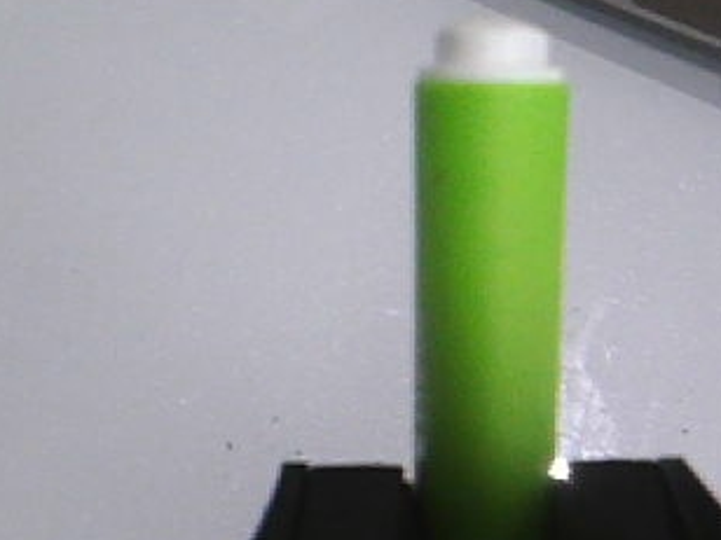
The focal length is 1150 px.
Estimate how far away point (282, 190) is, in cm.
34.6
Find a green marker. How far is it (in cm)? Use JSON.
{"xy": [490, 407], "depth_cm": 10.6}
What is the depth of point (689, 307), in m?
0.321
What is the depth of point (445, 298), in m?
0.105
